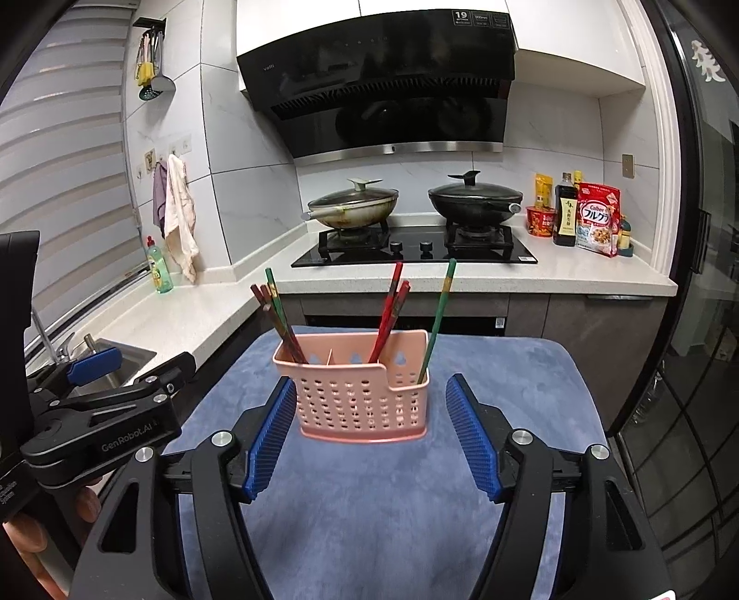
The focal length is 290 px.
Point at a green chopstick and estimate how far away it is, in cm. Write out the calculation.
Pixel: (270, 278)
Endpoints: (266, 268), (283, 325)
Size in the image = sqrt((283 - 266)^2 + (325 - 268)^2) = 59 px
True size ≈ 7.7 cm
Depth = focal length * true size / size in the image = 290 * 7.7 / 59 = 37.8 cm
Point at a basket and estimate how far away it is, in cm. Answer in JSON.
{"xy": [347, 400], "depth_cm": 33.7}
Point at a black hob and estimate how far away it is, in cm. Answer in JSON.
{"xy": [373, 244], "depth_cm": 95.2}
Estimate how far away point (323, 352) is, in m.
0.380
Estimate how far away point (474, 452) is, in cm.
8.6
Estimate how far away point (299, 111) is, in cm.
87.4
